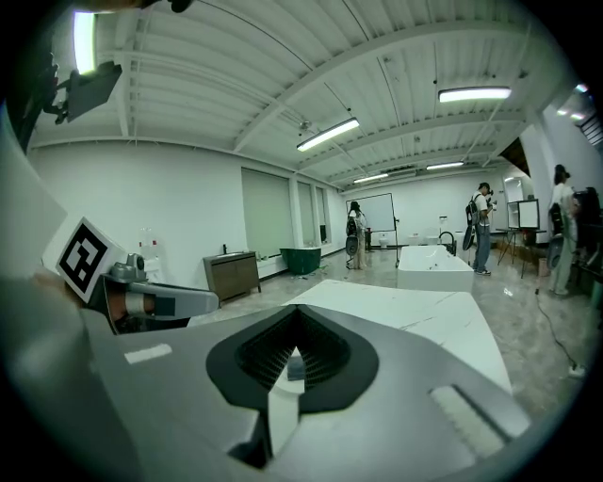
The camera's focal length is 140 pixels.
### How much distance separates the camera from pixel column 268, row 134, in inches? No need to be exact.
273

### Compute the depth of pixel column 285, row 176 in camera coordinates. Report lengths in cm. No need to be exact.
1080

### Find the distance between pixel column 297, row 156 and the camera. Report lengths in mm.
9924

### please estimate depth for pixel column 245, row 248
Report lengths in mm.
8142

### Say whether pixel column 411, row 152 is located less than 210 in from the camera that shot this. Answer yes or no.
no

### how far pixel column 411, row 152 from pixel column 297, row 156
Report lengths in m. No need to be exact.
9.05

